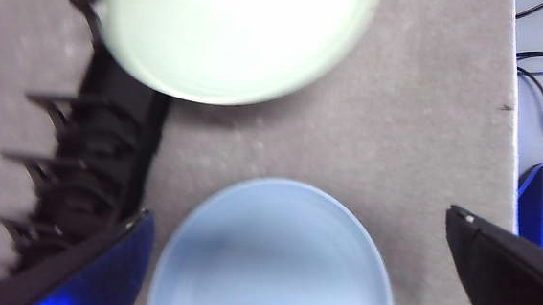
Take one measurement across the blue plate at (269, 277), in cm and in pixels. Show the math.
Physical span: about 19.5 cm
Edge pixels: (154, 271), (385, 271)
Apparent span = 385 - 154 = 231 px
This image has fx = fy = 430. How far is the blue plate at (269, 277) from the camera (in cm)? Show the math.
Distance from the camera = focal length * physical span / apparent span = 430 * 19.5 / 231 = 36.3 cm
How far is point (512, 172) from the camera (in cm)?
33.6
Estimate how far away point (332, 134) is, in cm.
39.4
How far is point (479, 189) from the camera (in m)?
0.339
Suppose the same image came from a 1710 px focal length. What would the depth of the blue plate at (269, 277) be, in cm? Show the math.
Distance from the camera = focal length * physical span / apparent span = 1710 * 19.5 / 231 = 144.4 cm
